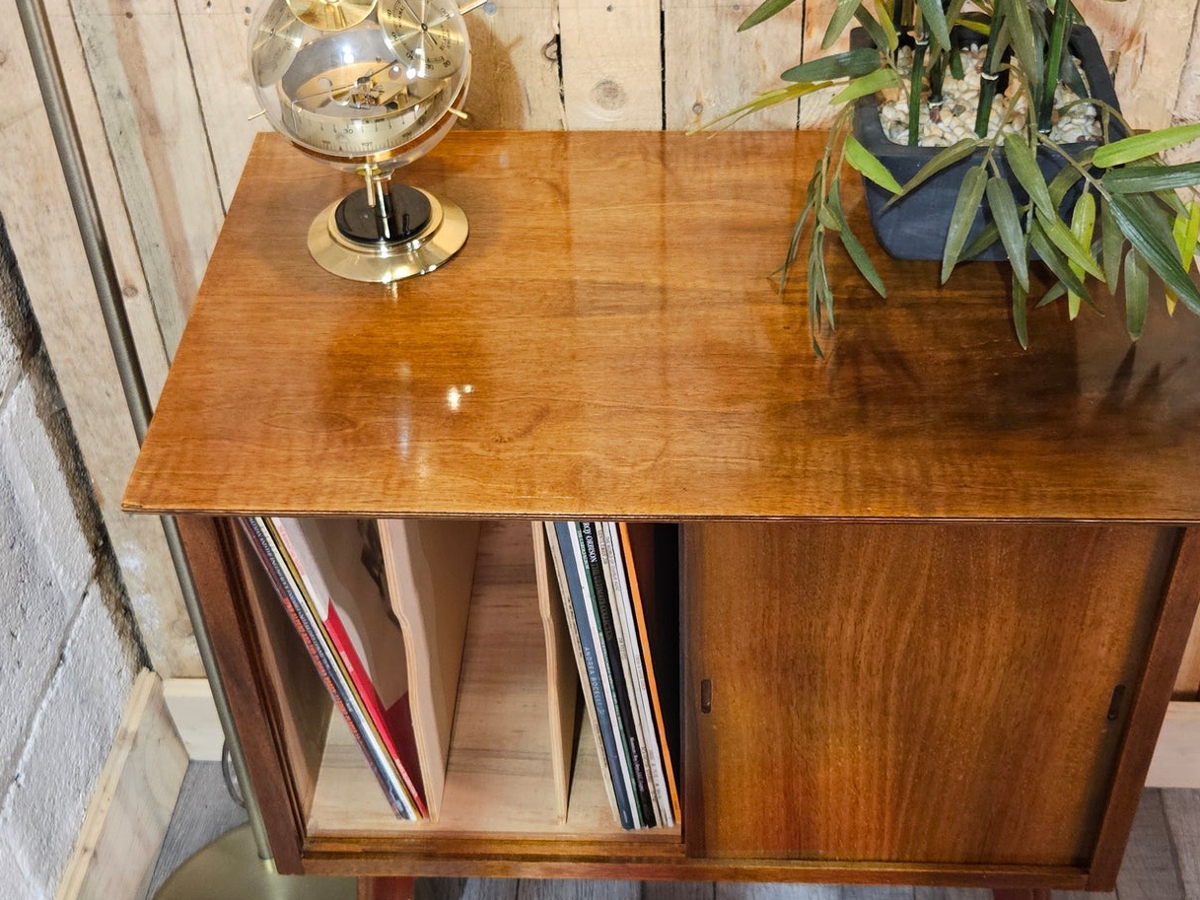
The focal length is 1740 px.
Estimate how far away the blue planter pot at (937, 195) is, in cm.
117.1
